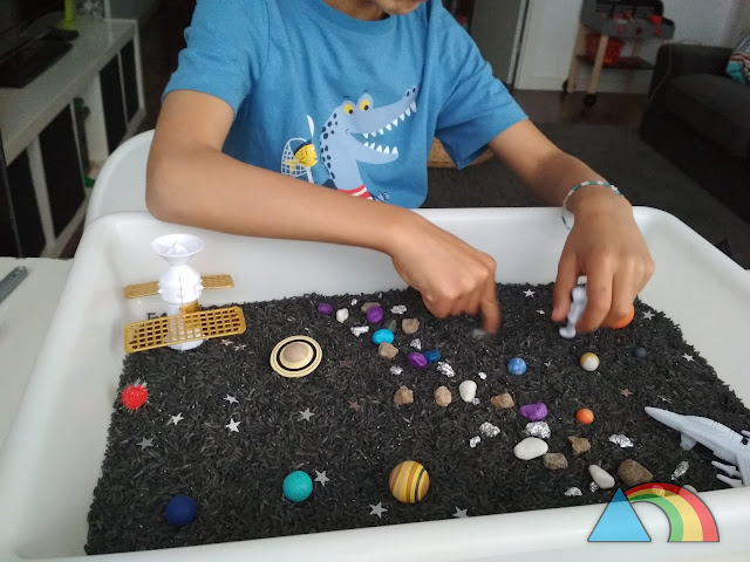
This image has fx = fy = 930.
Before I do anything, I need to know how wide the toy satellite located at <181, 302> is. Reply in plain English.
It's about 101 mm across.

